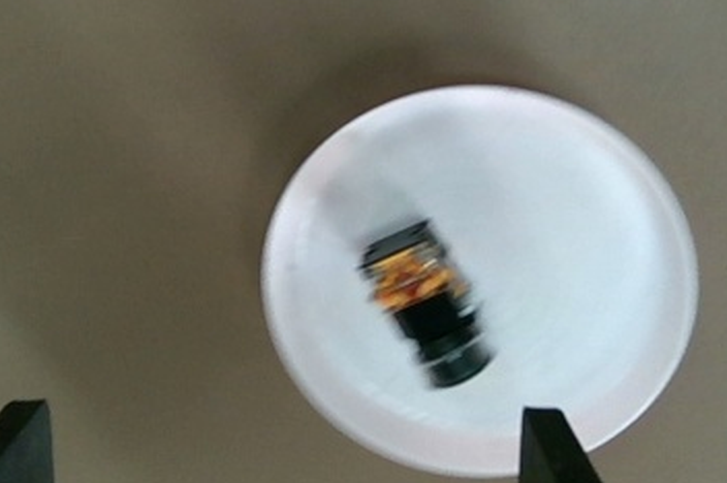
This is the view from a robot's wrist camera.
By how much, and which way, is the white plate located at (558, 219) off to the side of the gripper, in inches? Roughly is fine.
Approximately 4 in right.
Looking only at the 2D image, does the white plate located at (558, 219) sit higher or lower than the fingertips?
In the 2D image, the white plate located at (558, 219) appears higher than the fingertips.
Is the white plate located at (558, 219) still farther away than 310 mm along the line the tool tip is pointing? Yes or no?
no
